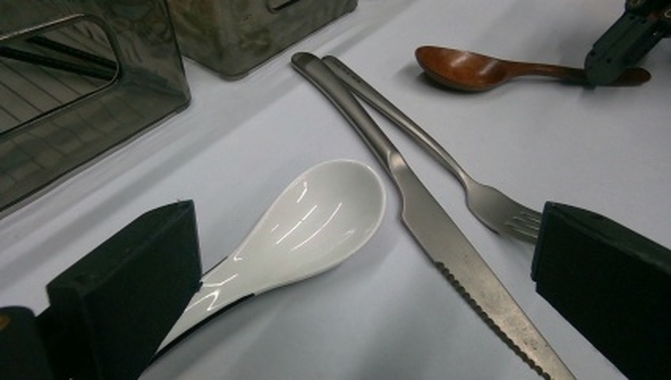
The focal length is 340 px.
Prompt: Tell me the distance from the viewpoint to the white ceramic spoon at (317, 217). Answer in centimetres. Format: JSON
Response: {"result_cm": 14.2}

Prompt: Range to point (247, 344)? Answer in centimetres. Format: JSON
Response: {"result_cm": 12.0}

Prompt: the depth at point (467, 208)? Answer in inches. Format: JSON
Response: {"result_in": 6.5}

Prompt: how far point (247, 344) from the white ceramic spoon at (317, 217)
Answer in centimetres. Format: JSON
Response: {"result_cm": 5.3}

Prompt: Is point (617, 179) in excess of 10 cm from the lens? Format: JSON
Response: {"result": true}

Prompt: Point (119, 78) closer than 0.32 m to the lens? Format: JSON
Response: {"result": true}

